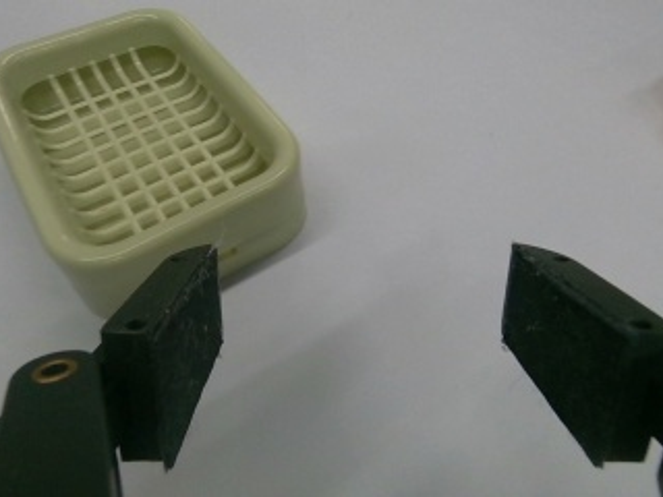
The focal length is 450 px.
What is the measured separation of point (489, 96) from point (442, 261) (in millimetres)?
102

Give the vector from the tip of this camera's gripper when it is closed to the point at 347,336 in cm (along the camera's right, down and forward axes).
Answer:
(0.0, 2.1, 3.4)

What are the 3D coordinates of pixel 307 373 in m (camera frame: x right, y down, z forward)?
(-0.008, 0.039, 0.141)

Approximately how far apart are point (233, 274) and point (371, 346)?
5.4 centimetres

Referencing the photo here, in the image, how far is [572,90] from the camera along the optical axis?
0.738 feet

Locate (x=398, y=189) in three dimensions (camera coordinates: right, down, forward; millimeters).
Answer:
(27, -24, 184)

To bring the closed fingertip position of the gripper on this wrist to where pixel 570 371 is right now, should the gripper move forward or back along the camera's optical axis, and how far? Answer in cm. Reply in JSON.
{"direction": "back", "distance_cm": 3.4}

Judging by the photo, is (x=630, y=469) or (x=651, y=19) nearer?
(x=630, y=469)

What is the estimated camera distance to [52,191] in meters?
0.141

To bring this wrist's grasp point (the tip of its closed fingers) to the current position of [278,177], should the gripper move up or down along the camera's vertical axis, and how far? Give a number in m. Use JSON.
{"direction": "up", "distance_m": 0.030}

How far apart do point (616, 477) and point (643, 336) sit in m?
0.088

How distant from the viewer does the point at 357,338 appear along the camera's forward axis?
148 mm

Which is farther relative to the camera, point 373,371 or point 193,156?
point 193,156

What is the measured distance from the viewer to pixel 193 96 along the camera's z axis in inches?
7.26

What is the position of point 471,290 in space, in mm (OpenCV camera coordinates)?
(49, 15, 160)

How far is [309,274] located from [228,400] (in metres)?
0.050

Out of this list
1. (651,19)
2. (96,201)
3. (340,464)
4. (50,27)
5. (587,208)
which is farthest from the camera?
(651,19)

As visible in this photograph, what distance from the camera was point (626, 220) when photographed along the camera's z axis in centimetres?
18.1

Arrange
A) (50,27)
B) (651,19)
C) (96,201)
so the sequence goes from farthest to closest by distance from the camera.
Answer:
(651,19), (50,27), (96,201)

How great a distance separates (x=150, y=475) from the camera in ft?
0.402

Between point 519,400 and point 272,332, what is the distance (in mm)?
80

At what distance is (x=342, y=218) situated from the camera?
0.175 meters

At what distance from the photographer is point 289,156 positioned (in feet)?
0.480

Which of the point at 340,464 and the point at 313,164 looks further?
the point at 313,164

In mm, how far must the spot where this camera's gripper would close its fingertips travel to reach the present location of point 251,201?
46

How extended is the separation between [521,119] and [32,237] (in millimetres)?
213

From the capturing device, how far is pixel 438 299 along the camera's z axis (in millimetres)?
158
